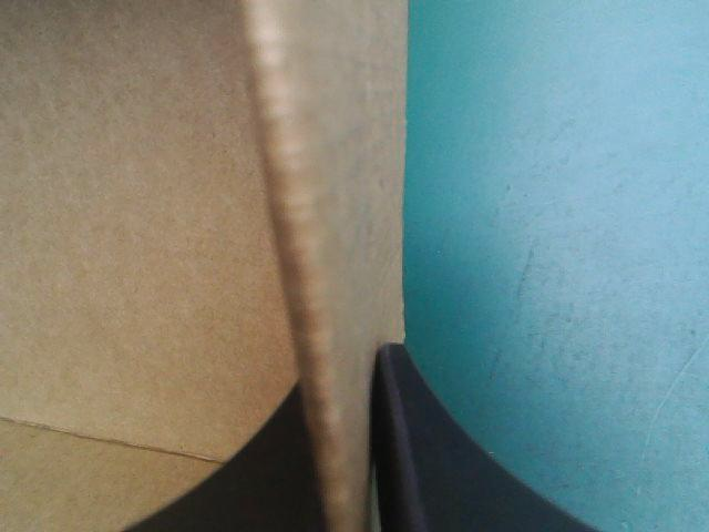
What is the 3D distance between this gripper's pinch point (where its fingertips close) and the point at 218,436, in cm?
9.1

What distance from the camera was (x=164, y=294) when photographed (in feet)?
0.592

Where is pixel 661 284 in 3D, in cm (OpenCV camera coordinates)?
(15.4, 2.2, 27.6)

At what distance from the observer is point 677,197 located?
286 millimetres

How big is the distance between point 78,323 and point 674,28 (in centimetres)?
33.5

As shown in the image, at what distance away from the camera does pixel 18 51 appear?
170 mm

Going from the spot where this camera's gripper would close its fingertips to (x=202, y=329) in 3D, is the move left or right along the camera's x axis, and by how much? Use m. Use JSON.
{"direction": "left", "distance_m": 0.051}

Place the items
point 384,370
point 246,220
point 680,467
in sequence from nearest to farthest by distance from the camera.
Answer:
point 384,370, point 246,220, point 680,467

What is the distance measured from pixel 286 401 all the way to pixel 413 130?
0.281 m

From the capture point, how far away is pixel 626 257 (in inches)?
11.24

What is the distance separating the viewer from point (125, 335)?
188 mm

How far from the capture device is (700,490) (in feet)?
0.805

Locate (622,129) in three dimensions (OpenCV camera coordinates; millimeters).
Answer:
(149, -61, 305)

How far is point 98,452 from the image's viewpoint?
19.7 centimetres

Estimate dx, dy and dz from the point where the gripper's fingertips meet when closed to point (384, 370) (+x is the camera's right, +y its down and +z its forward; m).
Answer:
(0.005, -0.007, -0.018)

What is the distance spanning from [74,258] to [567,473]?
23.7 centimetres

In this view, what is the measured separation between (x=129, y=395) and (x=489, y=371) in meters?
0.181

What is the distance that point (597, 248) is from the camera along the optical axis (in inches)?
11.48

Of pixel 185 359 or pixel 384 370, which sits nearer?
pixel 384 370

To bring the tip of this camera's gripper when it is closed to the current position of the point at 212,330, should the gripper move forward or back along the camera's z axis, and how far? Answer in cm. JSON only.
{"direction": "forward", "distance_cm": 5.8}

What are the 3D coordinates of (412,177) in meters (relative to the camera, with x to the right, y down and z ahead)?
(0.037, -0.039, 0.341)

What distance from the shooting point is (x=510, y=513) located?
63 mm

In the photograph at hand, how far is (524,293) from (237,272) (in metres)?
0.180

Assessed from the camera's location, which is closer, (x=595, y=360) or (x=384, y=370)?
(x=384, y=370)

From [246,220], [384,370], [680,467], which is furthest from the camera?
[680,467]

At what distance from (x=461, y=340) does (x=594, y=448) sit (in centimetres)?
8.0
